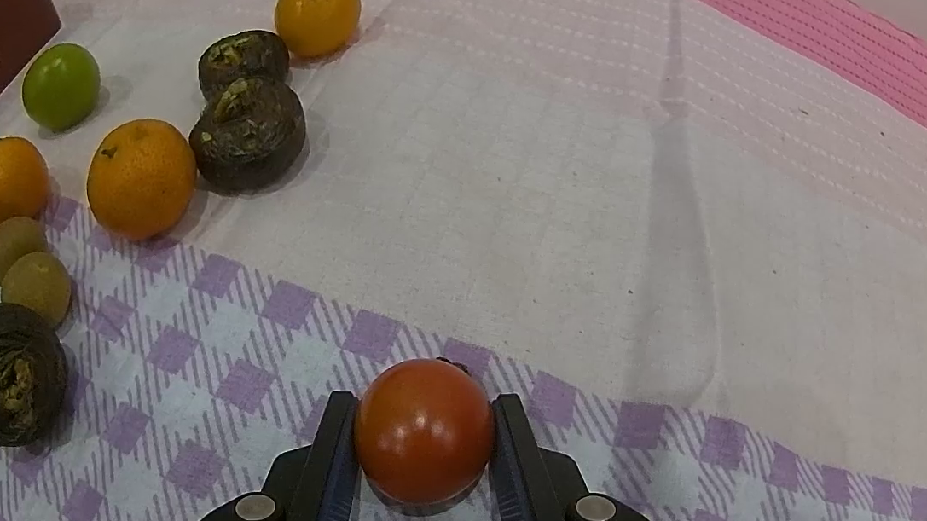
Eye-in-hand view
the red tomato near 425,424, width

2.9 cm

what depth is the cloth near 771,266 at

15.4 cm

